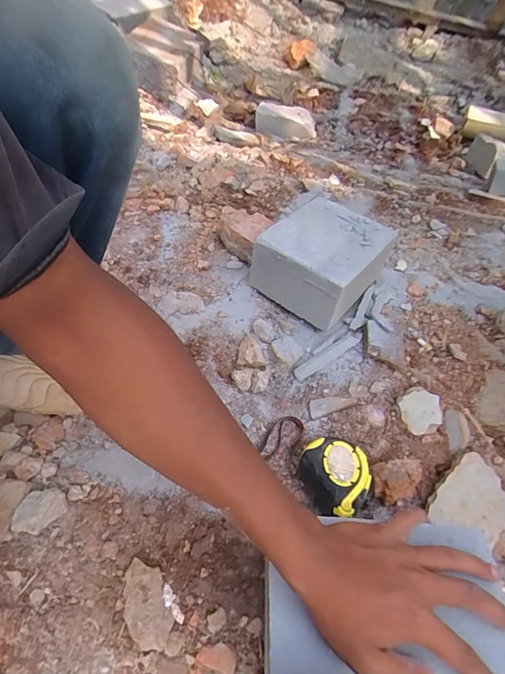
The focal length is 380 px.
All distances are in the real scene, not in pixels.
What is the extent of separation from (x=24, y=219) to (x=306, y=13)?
1581 millimetres

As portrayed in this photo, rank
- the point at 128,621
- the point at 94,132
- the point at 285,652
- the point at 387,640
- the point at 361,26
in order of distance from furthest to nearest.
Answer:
the point at 361,26 → the point at 128,621 → the point at 285,652 → the point at 387,640 → the point at 94,132

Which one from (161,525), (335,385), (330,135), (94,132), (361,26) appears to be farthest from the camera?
(361,26)

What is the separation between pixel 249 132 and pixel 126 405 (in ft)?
3.65

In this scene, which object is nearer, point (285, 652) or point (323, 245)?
point (285, 652)

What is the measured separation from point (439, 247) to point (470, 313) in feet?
0.55

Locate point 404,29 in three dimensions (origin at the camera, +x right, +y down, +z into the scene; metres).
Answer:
(0.540, -1.093, 1.354)

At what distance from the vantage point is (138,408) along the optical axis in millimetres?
250

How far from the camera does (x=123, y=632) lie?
0.38 metres

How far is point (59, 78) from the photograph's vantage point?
7.65 inches

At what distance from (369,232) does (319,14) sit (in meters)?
1.32

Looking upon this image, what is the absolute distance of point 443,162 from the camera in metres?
1.09

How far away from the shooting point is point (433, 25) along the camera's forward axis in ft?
4.13

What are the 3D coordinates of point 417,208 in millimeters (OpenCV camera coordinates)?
(366, -285, 844)

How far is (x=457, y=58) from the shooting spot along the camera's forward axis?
1363mm

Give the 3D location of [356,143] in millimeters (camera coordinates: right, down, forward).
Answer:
(306, -570, 1124)

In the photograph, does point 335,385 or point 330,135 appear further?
point 330,135

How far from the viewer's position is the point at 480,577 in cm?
31.0

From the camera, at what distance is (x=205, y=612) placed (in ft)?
1.26

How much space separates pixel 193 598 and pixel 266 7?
1.76 metres

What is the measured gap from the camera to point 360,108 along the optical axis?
1.18m

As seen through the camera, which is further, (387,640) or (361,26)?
(361,26)

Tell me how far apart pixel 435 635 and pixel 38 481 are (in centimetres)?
43.0
